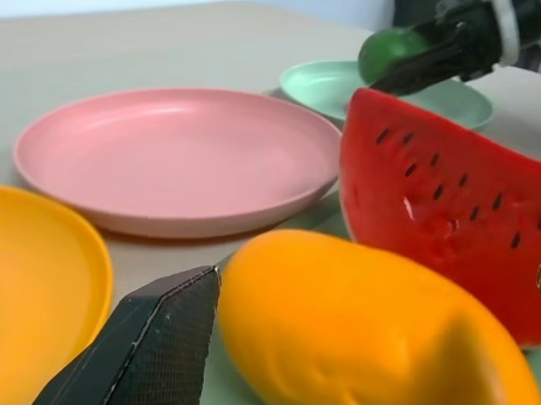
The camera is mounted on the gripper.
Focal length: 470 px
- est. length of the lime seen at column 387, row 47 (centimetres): 5.0
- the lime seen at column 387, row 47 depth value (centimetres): 33.9
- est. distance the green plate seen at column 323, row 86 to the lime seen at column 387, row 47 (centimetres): 13.9
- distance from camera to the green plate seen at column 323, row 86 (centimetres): 46.8
